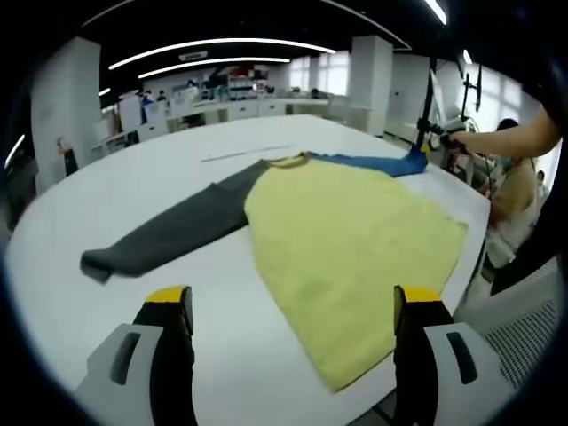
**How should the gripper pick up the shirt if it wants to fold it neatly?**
Pinch the fabric gently at an edge or corner and fold it over slowly so it doesn't bunch up.

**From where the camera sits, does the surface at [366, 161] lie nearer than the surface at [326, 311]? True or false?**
false

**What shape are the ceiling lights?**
They are long, thin strips that look curved in this wide view.

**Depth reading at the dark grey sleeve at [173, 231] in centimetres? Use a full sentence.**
The distance between the camera and the dark grey sleeve at [173, 231] comes out to 23.9 centimeters.

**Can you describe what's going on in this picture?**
A long-sleeved shirt is spread out on a white table, with two gripper fingers at the bottom of the view. Behind it is a bright, open indoor space with counters, pillars and strip lights on a dark ceiling. Someone's arm reaches in from the right.

